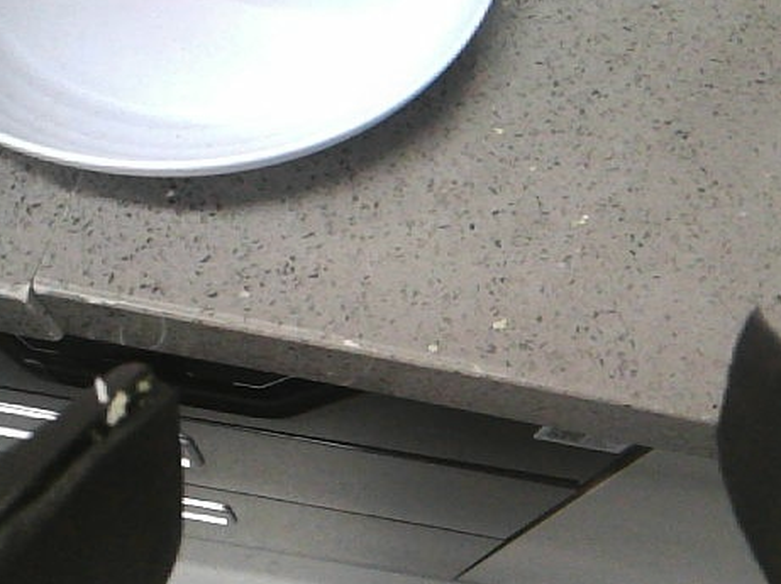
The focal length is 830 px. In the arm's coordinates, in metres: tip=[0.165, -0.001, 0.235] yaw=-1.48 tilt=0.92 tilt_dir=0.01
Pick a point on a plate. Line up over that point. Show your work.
Plate: pixel (85, 58)
Going straight down, the gripper lands at: (402, 561)
Offset right in the picture: about -0.110 m
Offset up in the picture: about 0.159 m
Picture right, in the arm's axes = (cos(yaw), sin(yaw)) = (cos(-1.48), sin(-1.48)) = (0.091, -0.996)
Picture up, in the arm's axes = (-sin(yaw), cos(yaw)) = (0.996, 0.091)
Move = offset right * picture right + offset up * picture up = -0.110 * (0.091, -0.996) + 0.159 * (0.996, 0.091) = (0.148, 0.124) m
Goal = tip + move = (0.165, -0.001) + (0.148, 0.124) = (0.313, 0.123) m
Distance to move = sqrt(0.148^2 + 0.124^2) = 0.193 m
Lined up already (within 0.02 m)? 0.193 >= 0.02, so no
